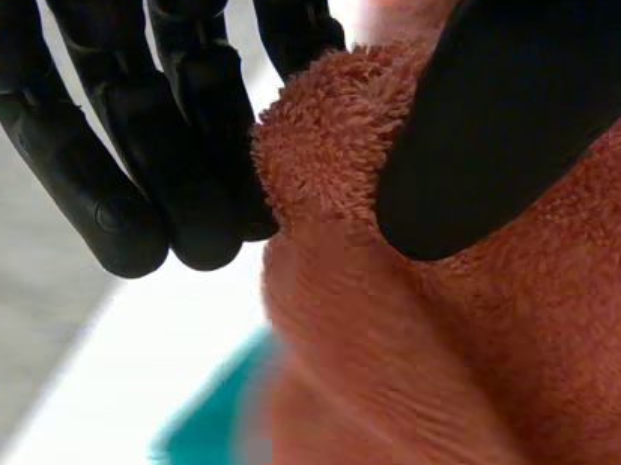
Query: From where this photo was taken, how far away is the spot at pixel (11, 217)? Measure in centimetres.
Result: Somewhere near 51.7 cm.
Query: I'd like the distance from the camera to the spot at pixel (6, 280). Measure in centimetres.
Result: Somewhere near 50.7 cm.
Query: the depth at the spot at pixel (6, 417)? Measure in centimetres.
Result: 49.1 cm or so.
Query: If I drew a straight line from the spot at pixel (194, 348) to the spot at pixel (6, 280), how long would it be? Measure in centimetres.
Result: It comes to 24.2 cm.
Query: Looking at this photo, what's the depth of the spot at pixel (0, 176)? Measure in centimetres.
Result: It's about 51.5 cm away.
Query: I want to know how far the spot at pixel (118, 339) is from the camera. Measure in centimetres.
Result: 48.0 cm from the camera.
